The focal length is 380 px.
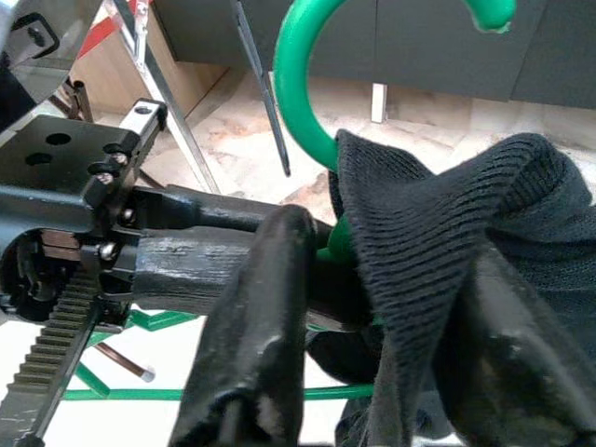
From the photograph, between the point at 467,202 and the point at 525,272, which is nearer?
the point at 467,202

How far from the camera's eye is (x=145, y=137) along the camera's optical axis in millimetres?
133

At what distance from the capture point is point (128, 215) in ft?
0.39

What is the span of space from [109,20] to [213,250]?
0.60 metres

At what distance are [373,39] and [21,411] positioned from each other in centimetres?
103.3

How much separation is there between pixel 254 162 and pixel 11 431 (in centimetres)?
107.2

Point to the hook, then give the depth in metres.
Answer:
[298,85], 0.082 metres

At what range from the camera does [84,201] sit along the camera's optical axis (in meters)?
0.10

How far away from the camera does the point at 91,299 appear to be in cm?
10.8

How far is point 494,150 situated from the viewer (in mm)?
73

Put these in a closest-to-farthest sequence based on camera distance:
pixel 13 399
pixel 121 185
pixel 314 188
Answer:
pixel 13 399 → pixel 121 185 → pixel 314 188

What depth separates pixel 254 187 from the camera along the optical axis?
3.568 feet

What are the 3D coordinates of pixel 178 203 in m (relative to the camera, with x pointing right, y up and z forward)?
(-0.043, 0.005, 0.131)

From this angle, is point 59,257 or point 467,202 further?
point 59,257

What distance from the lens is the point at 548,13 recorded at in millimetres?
832

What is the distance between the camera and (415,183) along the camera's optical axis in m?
0.09

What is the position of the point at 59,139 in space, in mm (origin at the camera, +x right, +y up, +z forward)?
(-73, 23, 112)

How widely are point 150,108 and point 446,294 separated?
4.94 inches
